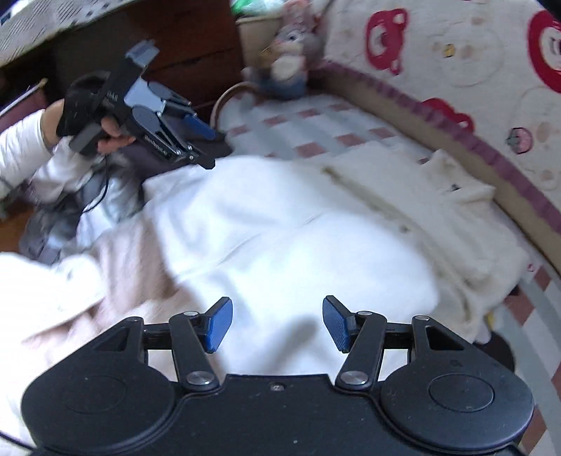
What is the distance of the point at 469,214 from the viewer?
509 mm

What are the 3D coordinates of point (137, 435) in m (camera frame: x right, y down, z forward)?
(-0.027, 0.037, 0.034)

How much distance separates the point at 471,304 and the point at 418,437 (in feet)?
1.483

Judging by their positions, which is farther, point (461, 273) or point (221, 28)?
point (221, 28)

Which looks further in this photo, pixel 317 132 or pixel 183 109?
pixel 317 132

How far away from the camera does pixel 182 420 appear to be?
42 millimetres

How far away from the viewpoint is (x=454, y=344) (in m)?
0.067

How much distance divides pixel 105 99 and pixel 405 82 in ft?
2.616

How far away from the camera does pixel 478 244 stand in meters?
0.449

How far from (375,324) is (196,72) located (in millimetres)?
985

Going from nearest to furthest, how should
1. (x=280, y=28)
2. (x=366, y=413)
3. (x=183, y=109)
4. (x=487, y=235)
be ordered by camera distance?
(x=366, y=413)
(x=183, y=109)
(x=487, y=235)
(x=280, y=28)

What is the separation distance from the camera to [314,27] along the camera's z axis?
0.816 m

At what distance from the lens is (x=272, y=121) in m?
0.943

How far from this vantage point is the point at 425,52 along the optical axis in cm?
49.1

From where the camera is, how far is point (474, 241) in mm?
456

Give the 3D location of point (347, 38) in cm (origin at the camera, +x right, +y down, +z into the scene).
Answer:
(26.8, -77.6, 73.5)

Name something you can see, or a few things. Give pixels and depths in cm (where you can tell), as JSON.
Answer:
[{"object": "checked bed", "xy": [315, 129], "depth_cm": 87.0}, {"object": "plush rabbit", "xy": [290, 66], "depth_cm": 79.5}, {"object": "white jacket", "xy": [298, 239]}]

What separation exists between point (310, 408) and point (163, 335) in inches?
2.42
